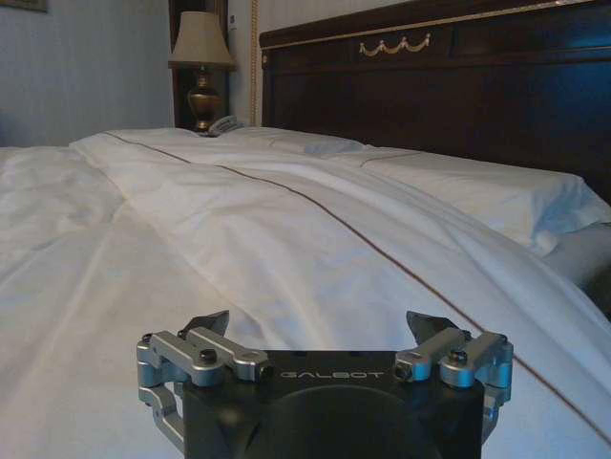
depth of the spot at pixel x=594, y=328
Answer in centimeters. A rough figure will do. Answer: 38 cm.
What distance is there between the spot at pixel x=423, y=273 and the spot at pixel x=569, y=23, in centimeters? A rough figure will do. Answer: 105 cm.
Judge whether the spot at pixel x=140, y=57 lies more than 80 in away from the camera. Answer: Yes.
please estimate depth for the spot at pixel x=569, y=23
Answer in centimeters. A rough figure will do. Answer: 100 cm.
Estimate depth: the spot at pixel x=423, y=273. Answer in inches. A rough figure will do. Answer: 15 in.
